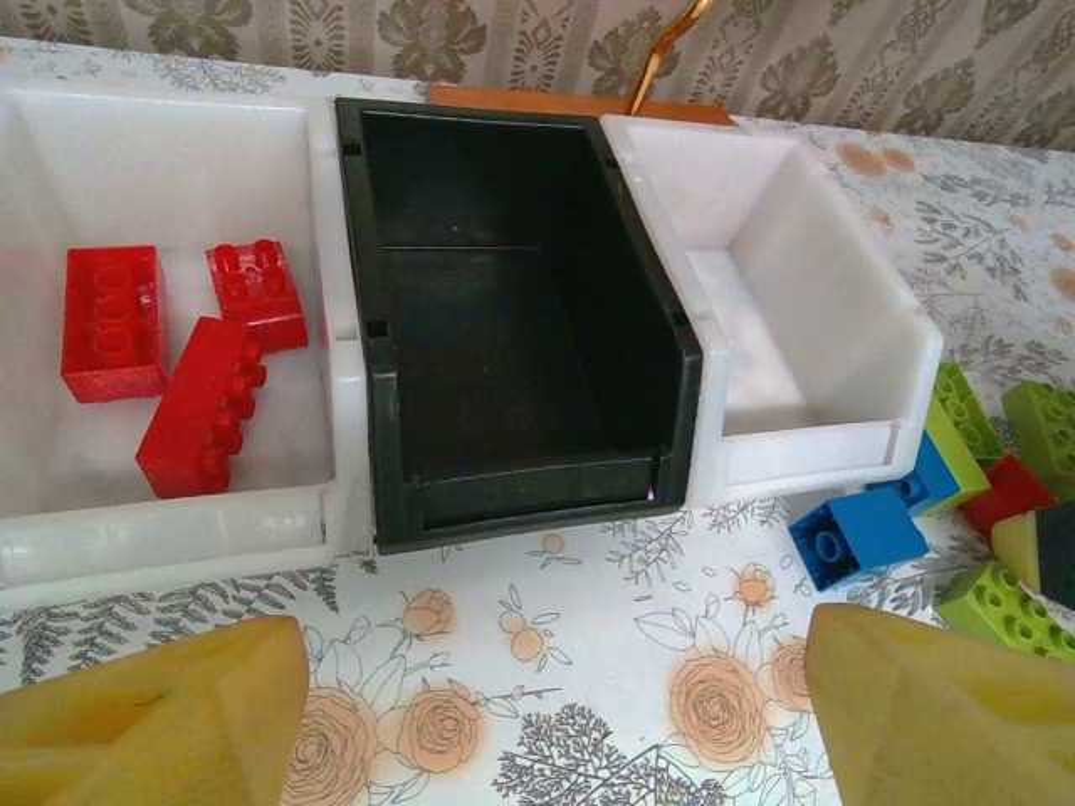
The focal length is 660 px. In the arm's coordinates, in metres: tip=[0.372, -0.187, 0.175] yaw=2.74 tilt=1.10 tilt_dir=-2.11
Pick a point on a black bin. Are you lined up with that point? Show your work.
Black bin: at (506, 487)
Going straight down, the gripper lands at: (435, 778)
Offset right in the picture ~ 0.013 m
Offset up in the picture ~ 0.087 m
Picture right, in the arm's axes = (cos(yaw), sin(yaw)) = (cos(2.74), sin(2.74)) = (-0.920, 0.391)
Picture up, in the arm's axes = (-sin(yaw), cos(yaw)) = (-0.391, -0.920)
Move = offset right * picture right + offset up * picture up = 0.013 * (-0.920, 0.391) + 0.087 * (-0.391, -0.920) = (-0.046, -0.075) m
Target = tip + move = (0.372, -0.187) + (-0.046, -0.075) = (0.326, -0.262) m
Length of the move = sqrt((-0.046)**2 + (-0.075)**2) = 0.088 m
Lined up (within 0.02 m)? 0.088 >= 0.02, so no
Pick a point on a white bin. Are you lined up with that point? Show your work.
White bin: at (345, 420)
Going straight down, the gripper lands at: (435, 778)
Offset right in the picture ~ -0.045 m
Offset up in the picture ~ 0.091 m
Picture right, in the arm's axes = (cos(yaw), sin(yaw)) = (cos(2.74), sin(2.74)) = (-0.920, 0.391)
Picture up, in the arm's axes = (-sin(yaw), cos(yaw)) = (-0.391, -0.920)
Move = offset right * picture right + offset up * picture up = -0.045 * (-0.920, 0.391) + 0.091 * (-0.391, -0.920) = (0.006, -0.101) m
Target = tip + move = (0.372, -0.187) + (0.006, -0.101) = (0.378, -0.288) m
Length of the move = sqrt(0.006**2 + (-0.101)**2) = 0.101 m
Lined up (within 0.02 m)? 0.101 >= 0.02, so no
